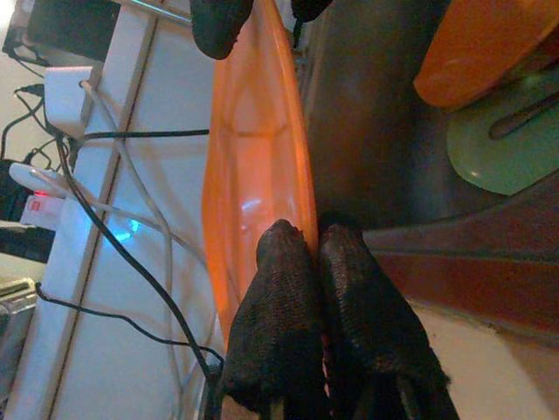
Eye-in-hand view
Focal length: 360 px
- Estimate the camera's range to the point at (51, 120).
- Its depth is about 39.5 centimeters.
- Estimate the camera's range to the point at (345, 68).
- Its depth is about 41.8 centimeters.
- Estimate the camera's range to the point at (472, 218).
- Its depth is about 11.8 centimeters.
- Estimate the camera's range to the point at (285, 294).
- Its depth is about 6.7 centimeters.
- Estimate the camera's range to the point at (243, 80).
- Its depth is about 17.5 centimeters.
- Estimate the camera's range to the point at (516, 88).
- Its depth is about 32.6 centimeters.
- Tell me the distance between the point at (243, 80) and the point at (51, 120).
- About 33.1 centimeters.
